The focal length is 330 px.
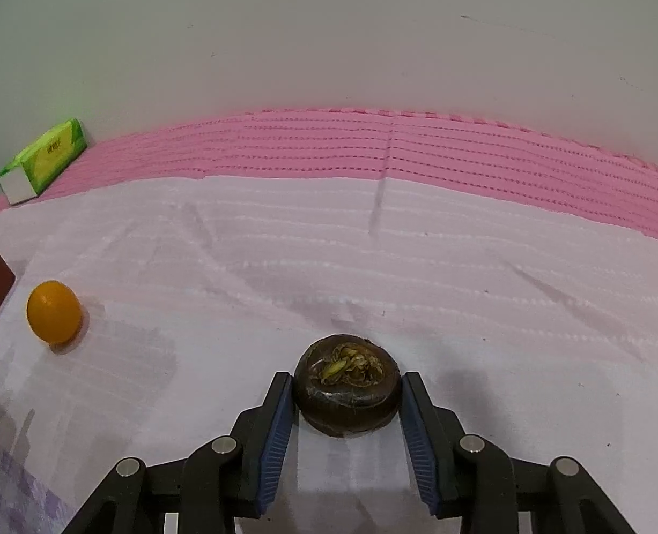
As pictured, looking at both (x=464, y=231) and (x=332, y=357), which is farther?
(x=464, y=231)

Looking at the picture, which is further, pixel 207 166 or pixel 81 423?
pixel 207 166

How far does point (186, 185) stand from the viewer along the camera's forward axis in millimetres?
244

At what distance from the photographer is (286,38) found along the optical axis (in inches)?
11.20

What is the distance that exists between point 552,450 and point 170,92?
1.561 feet

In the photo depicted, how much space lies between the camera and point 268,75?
1.036 ft

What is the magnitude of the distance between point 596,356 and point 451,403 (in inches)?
3.27

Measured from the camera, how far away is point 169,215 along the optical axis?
21.6cm

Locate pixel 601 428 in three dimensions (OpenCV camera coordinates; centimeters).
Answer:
(11.6, 6.6, 9.2)

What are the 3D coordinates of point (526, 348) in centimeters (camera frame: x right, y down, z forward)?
(8.8, 3.5, 12.5)

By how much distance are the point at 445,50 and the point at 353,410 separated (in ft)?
1.09

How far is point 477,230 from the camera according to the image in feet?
0.60

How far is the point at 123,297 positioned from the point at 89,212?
144mm

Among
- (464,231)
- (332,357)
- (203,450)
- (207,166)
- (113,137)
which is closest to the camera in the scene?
(203,450)

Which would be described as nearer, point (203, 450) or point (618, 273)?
point (203, 450)

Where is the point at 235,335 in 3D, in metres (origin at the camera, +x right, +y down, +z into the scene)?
(-0.042, 0.030, 0.143)

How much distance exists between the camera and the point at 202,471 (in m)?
0.06

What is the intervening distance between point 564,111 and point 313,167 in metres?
0.29

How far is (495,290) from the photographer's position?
14.9cm

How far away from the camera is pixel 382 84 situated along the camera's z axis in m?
0.30

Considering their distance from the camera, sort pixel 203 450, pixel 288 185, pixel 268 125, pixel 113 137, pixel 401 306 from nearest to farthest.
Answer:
pixel 203 450 → pixel 401 306 → pixel 288 185 → pixel 268 125 → pixel 113 137

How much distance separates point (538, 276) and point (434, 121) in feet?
0.68

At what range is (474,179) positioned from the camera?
0.22m
